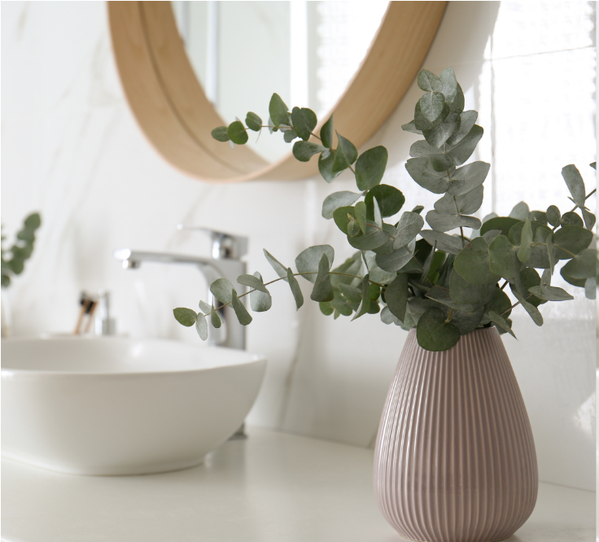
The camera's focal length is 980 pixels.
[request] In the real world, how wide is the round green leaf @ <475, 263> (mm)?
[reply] It measures about 35 mm.
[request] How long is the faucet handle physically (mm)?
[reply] It comes to about 101 mm.
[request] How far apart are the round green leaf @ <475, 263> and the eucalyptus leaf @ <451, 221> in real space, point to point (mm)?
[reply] About 61 mm apart.
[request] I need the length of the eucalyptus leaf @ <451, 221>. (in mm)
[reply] 45 mm.
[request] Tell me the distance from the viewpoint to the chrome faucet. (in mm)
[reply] Looks like 1344 mm.
